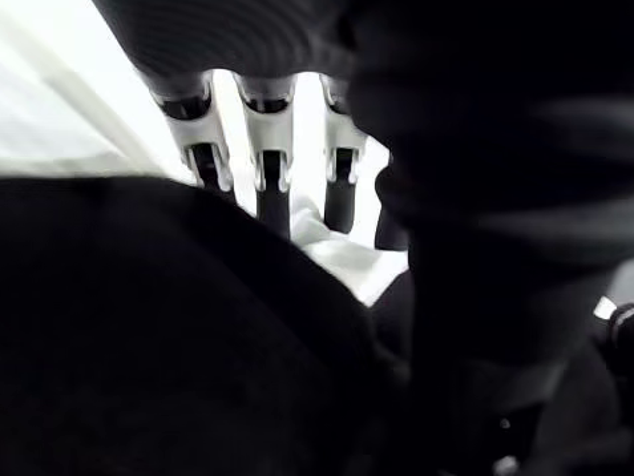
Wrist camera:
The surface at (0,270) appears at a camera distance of 7.7 cm.
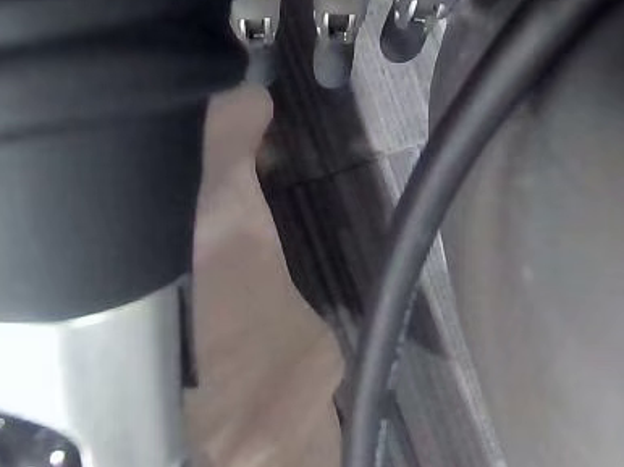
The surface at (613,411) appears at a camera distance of 9.7 cm.
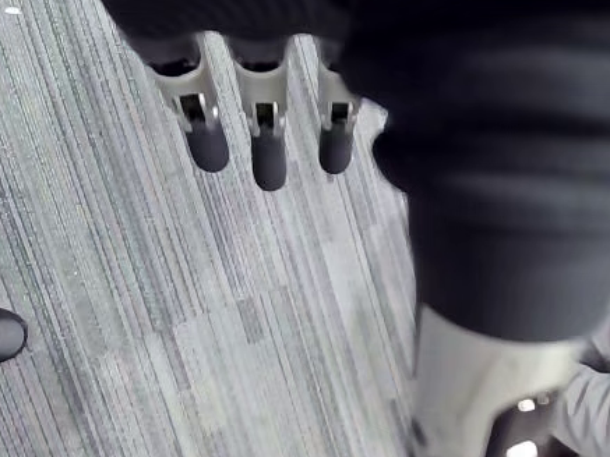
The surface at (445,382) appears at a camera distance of 7.6 cm.
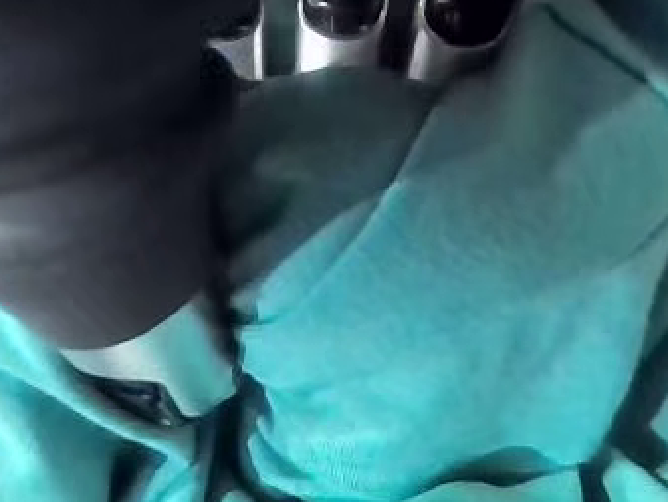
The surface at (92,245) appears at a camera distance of 6.6 cm.
